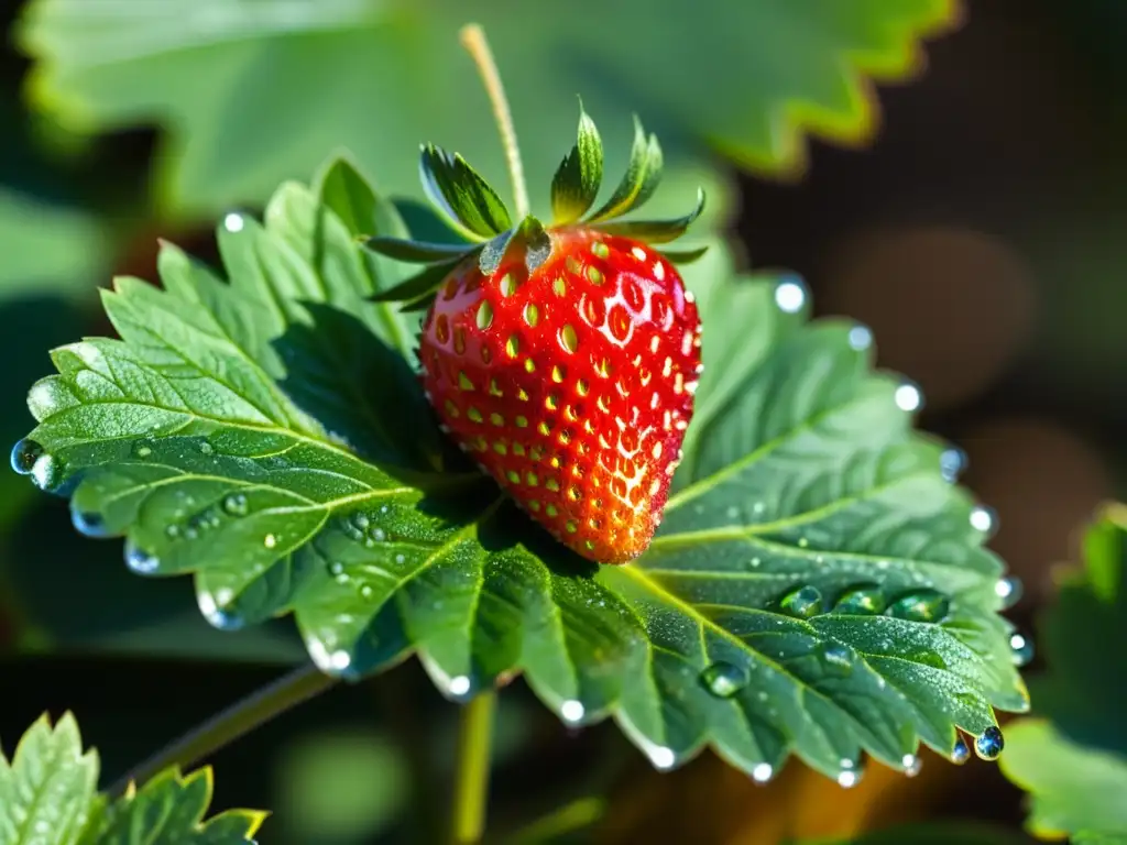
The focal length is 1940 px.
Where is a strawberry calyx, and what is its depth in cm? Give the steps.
Pixel: (531, 232)
Edge pixels: (365, 245), (700, 191)
Apparent span = √((700 - 365)² + (245 - 191)²) = 339 px
Actual span ≈ 3.1 cm
Depth = focal length · actual span / apparent span = 1940 · 3.1 / 339 = 17.7 cm
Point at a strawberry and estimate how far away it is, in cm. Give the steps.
Pixel: (559, 343)
Edge pixels: (505, 128), (616, 560)
Apparent span = √((616 - 505)² + (560 - 128)²) = 446 px
Actual span ≈ 4.0 cm
Depth = focal length · actual span / apparent span = 1940 · 4.0 / 446 = 17.4 cm
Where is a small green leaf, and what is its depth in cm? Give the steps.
Pixel: (487, 571)
Edge pixels: (34, 388), (1007, 632)
Apparent span = √((1007 - 34)² + (632 - 388)²) = 1003 px
Actual span ≈ 8.9 cm
Depth = focal length · actual span / apparent span = 1940 · 8.9 / 1003 = 17.2 cm
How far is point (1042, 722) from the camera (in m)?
0.221
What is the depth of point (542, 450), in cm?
17.5
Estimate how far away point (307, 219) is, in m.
0.193
